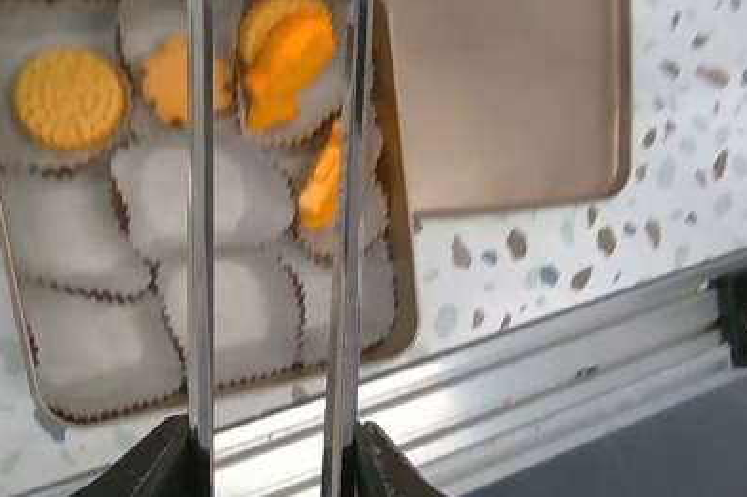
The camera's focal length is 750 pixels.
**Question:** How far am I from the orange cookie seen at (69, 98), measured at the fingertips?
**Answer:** 23.7 cm

